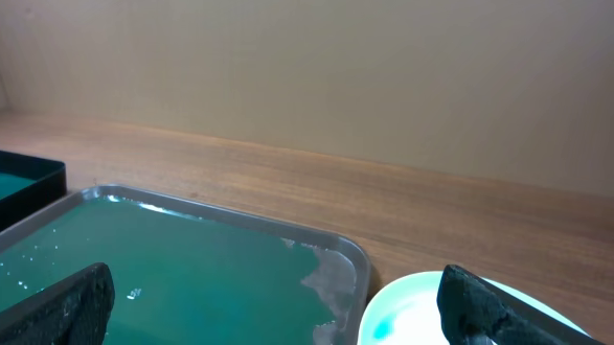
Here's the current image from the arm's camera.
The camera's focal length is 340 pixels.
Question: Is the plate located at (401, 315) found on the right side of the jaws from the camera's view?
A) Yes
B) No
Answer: A

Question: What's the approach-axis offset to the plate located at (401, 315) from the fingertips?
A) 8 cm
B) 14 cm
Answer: B

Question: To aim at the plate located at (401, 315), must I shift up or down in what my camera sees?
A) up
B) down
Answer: B

